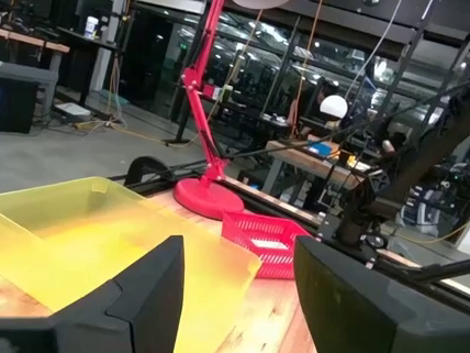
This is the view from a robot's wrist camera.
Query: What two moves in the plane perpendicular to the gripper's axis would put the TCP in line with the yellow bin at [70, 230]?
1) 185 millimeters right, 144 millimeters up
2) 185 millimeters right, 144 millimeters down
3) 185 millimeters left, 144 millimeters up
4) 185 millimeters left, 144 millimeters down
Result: 4
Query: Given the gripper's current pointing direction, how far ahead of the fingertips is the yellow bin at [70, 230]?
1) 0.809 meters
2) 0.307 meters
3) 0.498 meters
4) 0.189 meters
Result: 2
